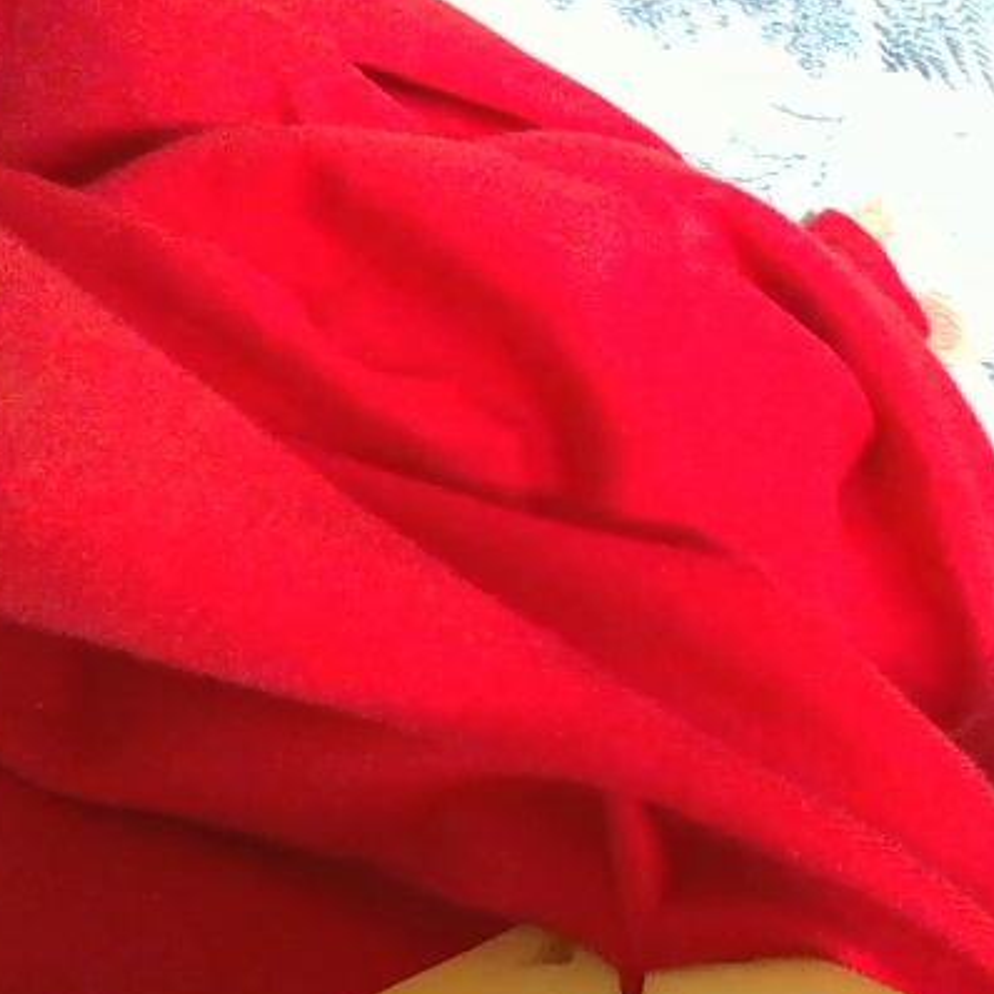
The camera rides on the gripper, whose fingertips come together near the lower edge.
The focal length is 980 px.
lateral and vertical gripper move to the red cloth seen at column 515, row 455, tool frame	1.5 cm to the left, 3.2 cm up
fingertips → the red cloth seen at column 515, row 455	6.6 cm
